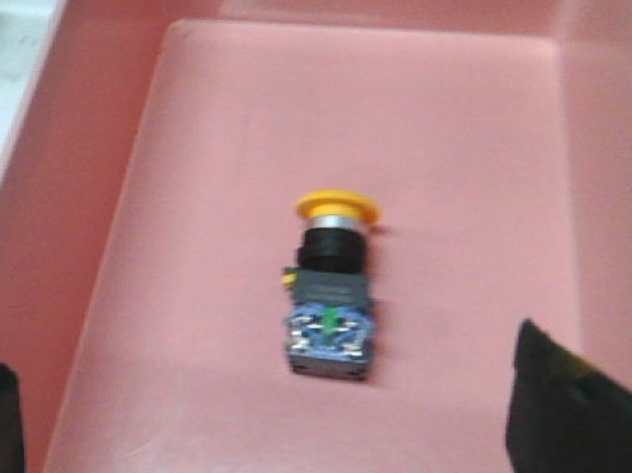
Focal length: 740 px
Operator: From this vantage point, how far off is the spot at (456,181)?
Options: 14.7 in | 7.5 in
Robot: 14.7 in
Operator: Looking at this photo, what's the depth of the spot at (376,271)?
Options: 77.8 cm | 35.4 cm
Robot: 35.4 cm
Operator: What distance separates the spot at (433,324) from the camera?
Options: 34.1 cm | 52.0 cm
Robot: 34.1 cm
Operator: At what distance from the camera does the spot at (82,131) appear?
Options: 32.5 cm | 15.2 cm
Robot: 32.5 cm
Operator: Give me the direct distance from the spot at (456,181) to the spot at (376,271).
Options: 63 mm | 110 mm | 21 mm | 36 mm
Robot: 63 mm
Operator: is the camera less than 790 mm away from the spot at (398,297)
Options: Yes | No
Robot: Yes
